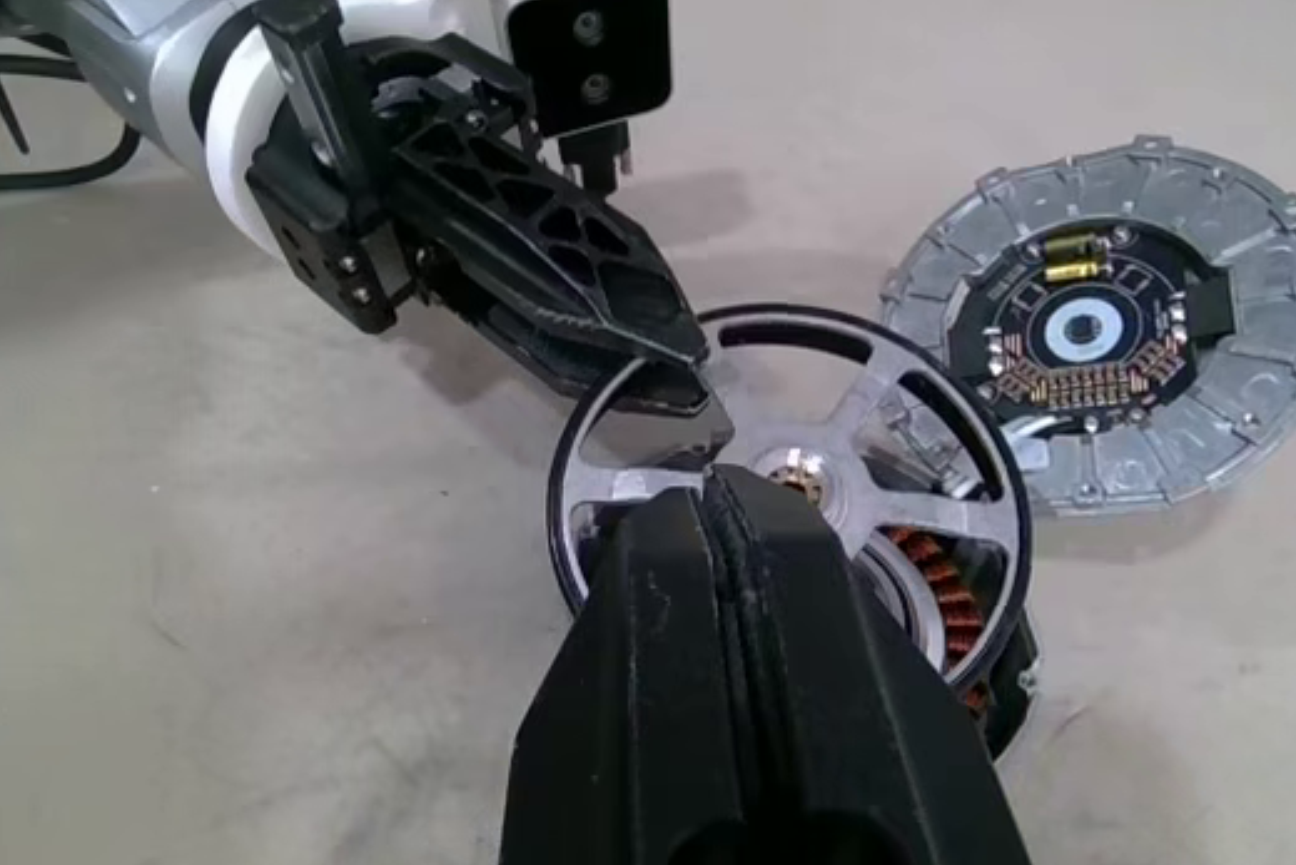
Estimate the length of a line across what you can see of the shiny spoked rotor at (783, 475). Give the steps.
Actual size ≈ 8.3 cm
Opposite edges: (566, 429), (1031, 529)
Size in the image = √((1031 - 566)² + (529 - 429)²) = 476 px
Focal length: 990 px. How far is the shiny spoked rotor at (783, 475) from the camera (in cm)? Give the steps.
Depth = focal length · actual size / size in the image = 990 · 8.3 / 476 = 17.3 cm
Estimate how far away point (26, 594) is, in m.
0.219
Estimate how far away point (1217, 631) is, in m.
0.215
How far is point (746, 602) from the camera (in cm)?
7.3
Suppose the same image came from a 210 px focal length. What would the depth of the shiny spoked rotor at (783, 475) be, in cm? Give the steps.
Depth = focal length · actual size / size in the image = 210 · 8.3 / 476 = 3.7 cm
